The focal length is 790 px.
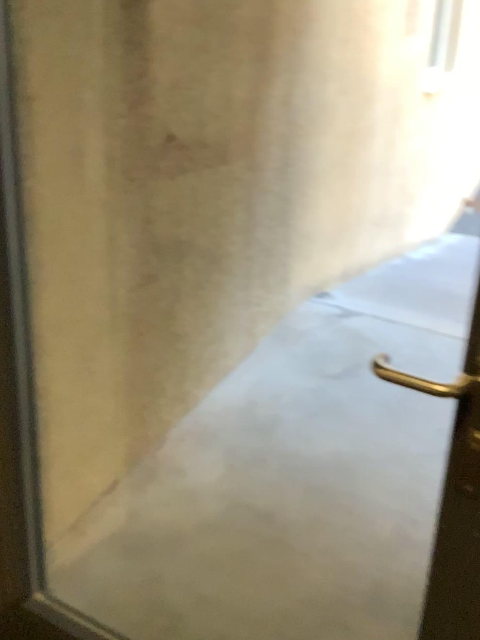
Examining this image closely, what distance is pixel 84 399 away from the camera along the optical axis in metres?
2.14

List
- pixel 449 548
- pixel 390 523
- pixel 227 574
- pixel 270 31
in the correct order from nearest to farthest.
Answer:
pixel 449 548
pixel 227 574
pixel 390 523
pixel 270 31

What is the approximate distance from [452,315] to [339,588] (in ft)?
5.61

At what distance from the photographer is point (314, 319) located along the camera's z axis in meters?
3.80

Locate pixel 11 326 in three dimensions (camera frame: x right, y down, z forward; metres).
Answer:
(-0.45, 0.01, 1.56)

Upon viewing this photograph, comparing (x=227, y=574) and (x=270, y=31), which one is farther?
(x=270, y=31)

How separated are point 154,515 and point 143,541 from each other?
12 centimetres

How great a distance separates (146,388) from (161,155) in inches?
31.2

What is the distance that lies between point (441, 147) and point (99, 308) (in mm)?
1779

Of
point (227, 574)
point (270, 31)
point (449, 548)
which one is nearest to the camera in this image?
point (449, 548)

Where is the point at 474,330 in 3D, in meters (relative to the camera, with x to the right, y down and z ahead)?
(0.31, 0.01, 1.04)

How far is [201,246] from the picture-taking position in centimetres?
285

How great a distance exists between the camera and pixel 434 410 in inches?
121

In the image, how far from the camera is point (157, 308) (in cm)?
270

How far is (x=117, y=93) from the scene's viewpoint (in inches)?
81.5

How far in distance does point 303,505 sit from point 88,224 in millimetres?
1124

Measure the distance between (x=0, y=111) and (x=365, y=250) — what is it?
2.80 metres

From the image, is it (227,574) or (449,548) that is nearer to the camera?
(449,548)

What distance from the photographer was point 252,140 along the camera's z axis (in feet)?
10.4

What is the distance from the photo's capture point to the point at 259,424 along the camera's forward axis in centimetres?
292

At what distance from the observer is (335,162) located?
384 cm

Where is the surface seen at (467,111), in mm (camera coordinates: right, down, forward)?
(928, -850, 3167)
